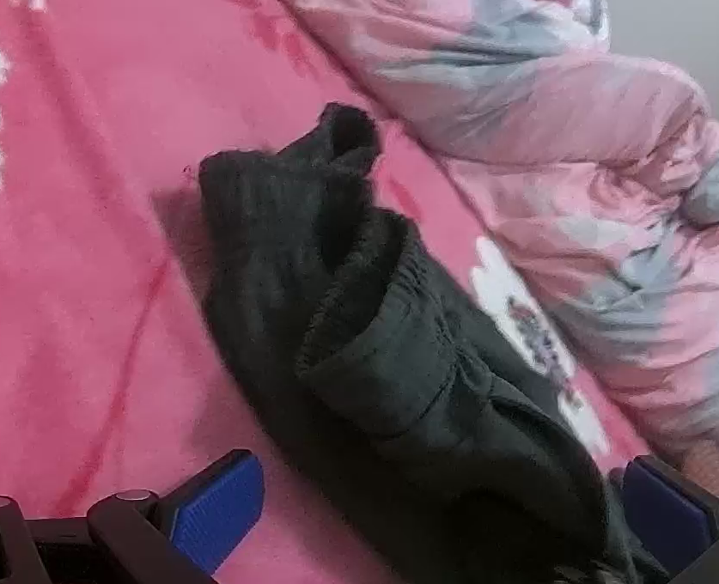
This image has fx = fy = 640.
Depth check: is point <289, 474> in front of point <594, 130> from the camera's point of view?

Yes.

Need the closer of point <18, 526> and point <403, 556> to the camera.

Point <18, 526>.

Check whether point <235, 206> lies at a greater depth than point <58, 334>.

Yes.

